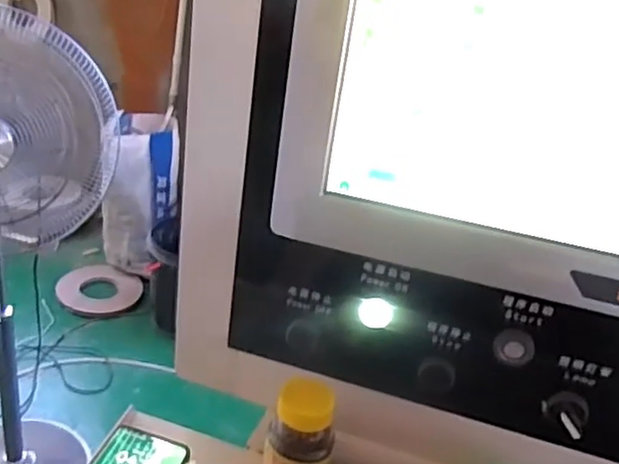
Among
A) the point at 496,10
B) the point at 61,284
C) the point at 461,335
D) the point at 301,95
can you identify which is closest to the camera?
the point at 496,10

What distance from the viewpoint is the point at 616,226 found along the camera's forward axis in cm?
47.7

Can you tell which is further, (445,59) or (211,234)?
(211,234)

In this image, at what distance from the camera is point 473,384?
0.554m

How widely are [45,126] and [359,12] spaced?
3.299 ft

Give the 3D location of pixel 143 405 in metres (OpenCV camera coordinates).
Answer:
(-0.544, 0.570, 2.068)

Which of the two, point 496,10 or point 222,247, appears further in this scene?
point 222,247

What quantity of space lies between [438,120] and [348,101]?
2.64 inches

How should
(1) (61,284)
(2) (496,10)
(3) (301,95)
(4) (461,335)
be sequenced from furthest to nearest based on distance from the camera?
(1) (61,284), (4) (461,335), (3) (301,95), (2) (496,10)

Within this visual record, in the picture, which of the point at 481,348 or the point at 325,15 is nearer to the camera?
the point at 325,15

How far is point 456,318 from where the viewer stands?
54.0cm

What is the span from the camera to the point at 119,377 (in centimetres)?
214.4

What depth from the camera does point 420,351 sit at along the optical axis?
55.6 cm

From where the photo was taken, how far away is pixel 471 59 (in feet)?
1.527

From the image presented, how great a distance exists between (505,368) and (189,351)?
10.89 inches

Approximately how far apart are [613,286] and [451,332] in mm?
122

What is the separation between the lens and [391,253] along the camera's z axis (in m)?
0.532

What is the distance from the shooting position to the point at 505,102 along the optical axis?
0.474 m

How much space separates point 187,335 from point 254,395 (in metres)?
0.086

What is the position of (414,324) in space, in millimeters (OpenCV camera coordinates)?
(85, 77, 549)

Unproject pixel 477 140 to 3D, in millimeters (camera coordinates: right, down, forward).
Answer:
(121, -67, 490)

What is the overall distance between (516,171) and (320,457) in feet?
0.921

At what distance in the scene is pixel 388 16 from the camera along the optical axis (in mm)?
460
